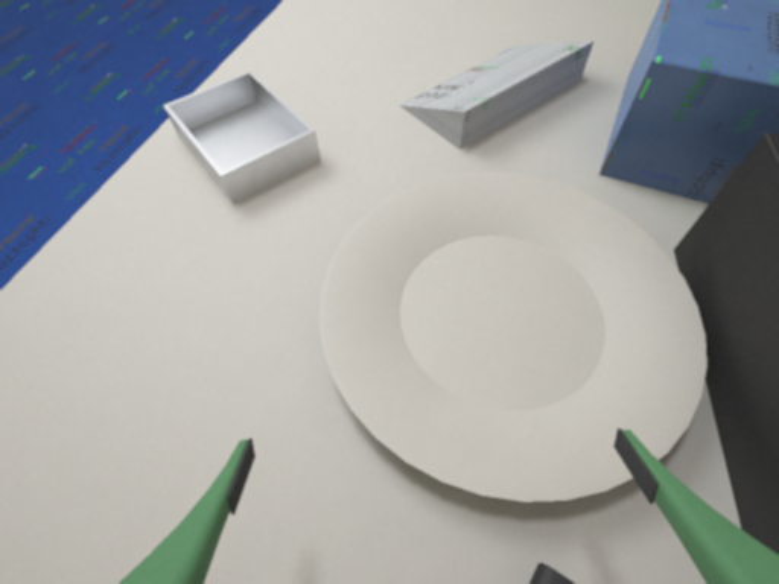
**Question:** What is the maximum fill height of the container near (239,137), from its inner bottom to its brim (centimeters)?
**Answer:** 2.1

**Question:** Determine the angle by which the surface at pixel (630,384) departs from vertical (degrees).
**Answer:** 72

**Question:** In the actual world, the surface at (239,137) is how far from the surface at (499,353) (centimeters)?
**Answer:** 22.0

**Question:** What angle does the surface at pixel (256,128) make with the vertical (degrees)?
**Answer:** 90

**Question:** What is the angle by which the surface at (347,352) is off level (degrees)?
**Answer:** 15

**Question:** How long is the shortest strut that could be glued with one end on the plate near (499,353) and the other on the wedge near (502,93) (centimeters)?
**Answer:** 3.9

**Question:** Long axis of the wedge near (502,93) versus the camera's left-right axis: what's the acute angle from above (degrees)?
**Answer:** 38

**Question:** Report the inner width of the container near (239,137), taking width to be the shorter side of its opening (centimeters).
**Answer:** 5.8

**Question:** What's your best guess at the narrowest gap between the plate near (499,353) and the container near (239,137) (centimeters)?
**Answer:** 6.7

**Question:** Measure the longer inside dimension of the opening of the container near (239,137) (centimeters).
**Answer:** 7.8

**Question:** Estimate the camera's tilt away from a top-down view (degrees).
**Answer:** 34

